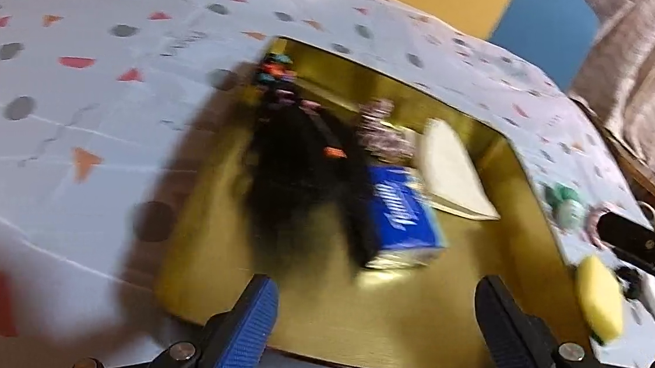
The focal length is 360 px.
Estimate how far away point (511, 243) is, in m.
0.332
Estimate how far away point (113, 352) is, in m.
0.125
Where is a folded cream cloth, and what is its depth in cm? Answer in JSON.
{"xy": [454, 173], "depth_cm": 33.4}
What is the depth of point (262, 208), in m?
0.230
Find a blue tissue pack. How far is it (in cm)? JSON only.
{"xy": [404, 222], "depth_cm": 23.8}
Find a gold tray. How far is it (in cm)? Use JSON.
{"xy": [442, 318], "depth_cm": 23.8}
